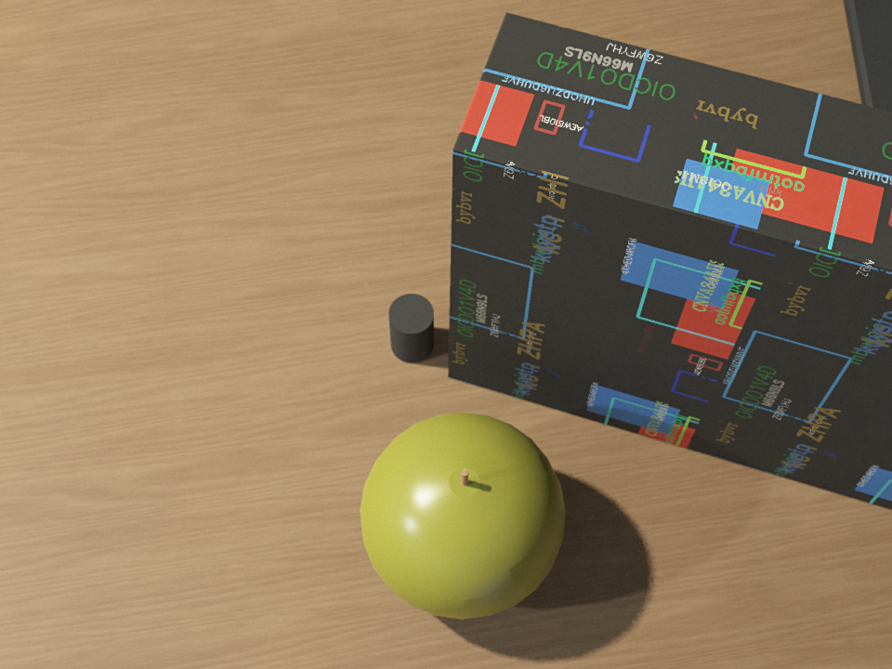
Compute the depth of the point at (439, 182) in camera coordinates. A rough figure will do. Answer: 61 cm
Compute the depth of the cap at pixel (412, 328) in camera coordinates. A rough figure will do. Answer: 55 cm
Compute the depth of the point at (336, 426) in camera coordinates. A rough figure will do. Answer: 56 cm
Compute the depth of the point at (507, 171) in camera coordinates. A rough figure will do. Answer: 42 cm
Compute the depth of the point at (553, 34) in camera coordinates. A rough figure will do. Answer: 43 cm
Compute the depth of the point at (575, 337) in camera coordinates. A rough figure will do. Answer: 50 cm
Distance from camera to the point at (70, 464): does it exceed 30 cm? Return a boolean. Answer: true
